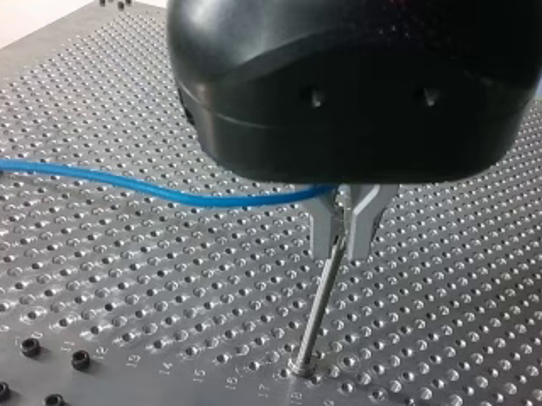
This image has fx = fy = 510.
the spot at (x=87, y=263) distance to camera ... 14.7 in.
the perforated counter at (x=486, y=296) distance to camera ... 16.0 in.
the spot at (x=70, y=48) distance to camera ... 26.5 in.
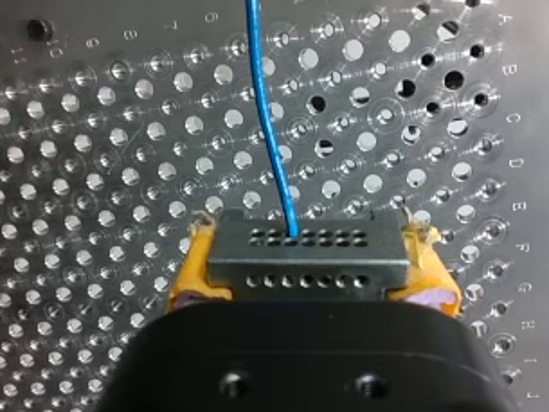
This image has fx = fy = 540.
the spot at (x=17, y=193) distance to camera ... 11.9 in.
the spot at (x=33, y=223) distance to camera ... 12.0 in.
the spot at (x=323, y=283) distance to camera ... 4.5 in.
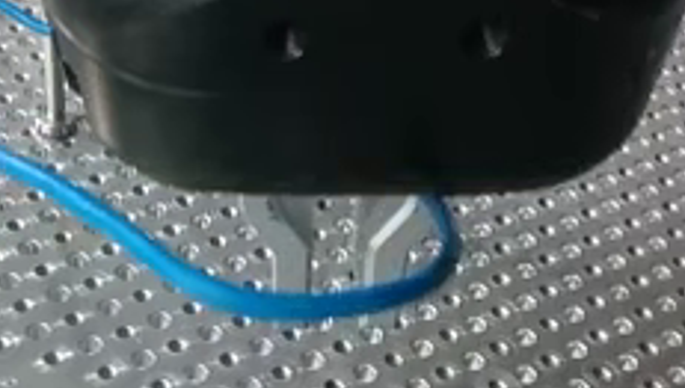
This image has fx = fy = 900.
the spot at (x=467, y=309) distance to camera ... 14.7 in.
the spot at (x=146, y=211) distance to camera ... 14.9 in.
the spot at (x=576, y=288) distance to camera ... 15.5 in.
